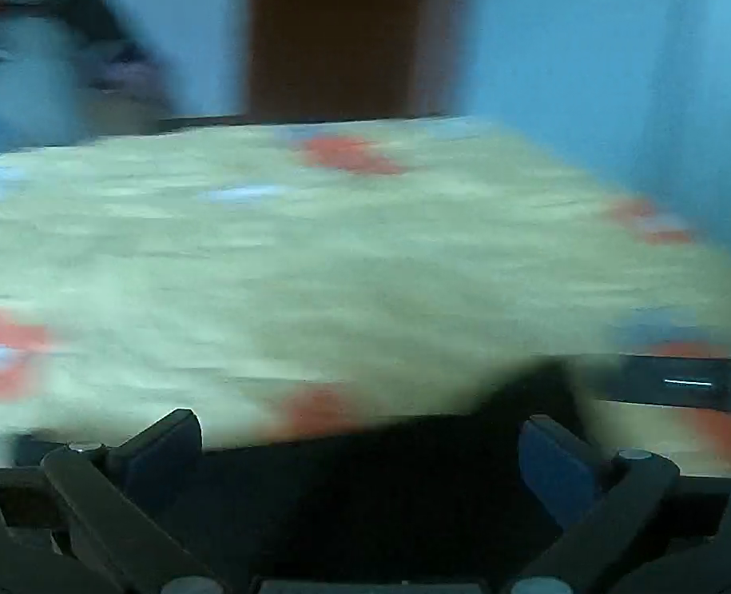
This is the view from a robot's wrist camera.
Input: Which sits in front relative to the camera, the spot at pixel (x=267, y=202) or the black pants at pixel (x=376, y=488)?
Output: The black pants at pixel (x=376, y=488).
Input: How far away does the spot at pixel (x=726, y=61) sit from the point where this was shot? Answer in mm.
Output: 736 millimeters.
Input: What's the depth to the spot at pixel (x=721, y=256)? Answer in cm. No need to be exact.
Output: 48 centimeters.
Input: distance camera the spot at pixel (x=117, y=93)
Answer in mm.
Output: 1863 millimeters.
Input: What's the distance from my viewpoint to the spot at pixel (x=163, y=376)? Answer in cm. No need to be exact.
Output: 30 centimeters.
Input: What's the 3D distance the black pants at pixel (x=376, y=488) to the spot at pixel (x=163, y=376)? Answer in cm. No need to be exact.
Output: 14 centimeters.
